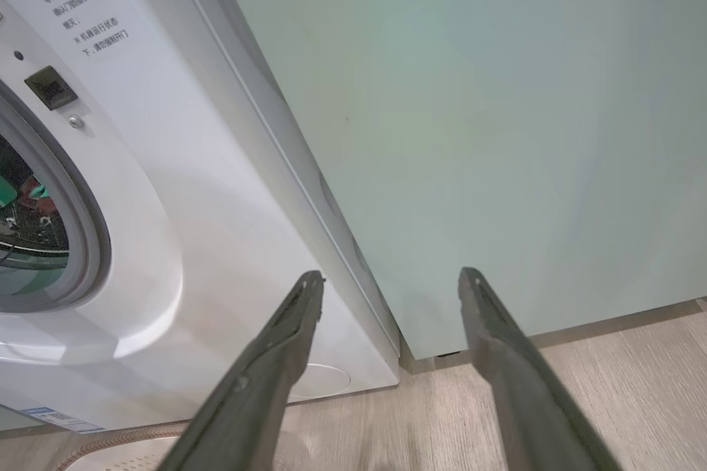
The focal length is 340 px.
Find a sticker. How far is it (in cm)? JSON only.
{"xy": [54, 417], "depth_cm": 51.5}
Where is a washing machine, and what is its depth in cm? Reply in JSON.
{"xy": [145, 215], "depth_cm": 26.8}
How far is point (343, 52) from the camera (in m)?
0.18
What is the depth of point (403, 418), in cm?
46.8
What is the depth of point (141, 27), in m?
0.16
